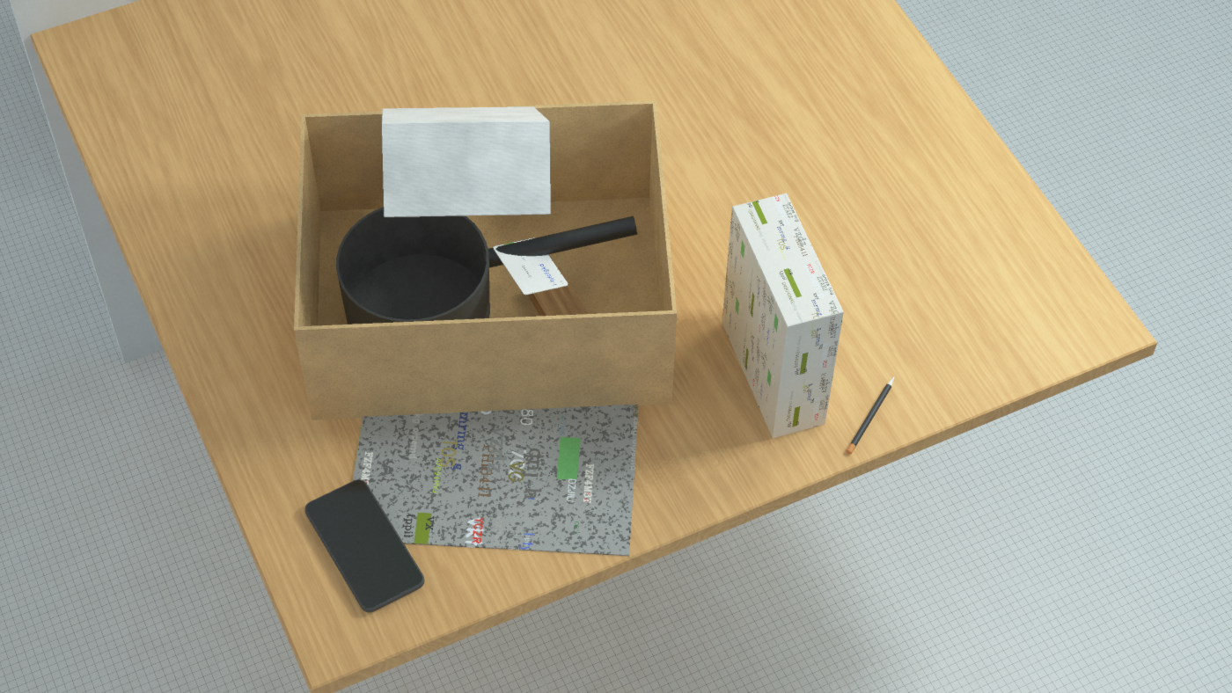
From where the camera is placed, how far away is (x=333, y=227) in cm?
247.4

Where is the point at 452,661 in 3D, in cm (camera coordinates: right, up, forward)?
(-23.0, -44.4, 294.7)

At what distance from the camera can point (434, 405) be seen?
7.581 feet

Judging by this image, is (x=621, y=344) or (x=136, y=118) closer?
(x=621, y=344)

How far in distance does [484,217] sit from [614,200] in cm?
15.7

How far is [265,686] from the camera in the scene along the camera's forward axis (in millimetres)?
2922

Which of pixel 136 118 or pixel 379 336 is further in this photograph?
pixel 136 118

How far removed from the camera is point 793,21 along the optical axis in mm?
2680

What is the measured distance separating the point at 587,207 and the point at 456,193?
37.5 centimetres

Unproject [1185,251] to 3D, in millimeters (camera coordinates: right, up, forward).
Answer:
(922, 154, 3388)

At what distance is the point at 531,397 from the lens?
2308 mm

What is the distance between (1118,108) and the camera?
11.698ft

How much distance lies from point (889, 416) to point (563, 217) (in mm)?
460

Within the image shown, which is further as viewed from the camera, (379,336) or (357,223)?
(357,223)

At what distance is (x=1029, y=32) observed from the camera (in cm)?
366.8

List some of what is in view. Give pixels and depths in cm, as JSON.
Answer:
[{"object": "pen", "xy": [869, 417], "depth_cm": 232.0}, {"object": "box", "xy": [465, 162], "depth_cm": 213.9}]

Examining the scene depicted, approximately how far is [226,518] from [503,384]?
93.6cm

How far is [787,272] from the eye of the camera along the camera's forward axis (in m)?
2.180
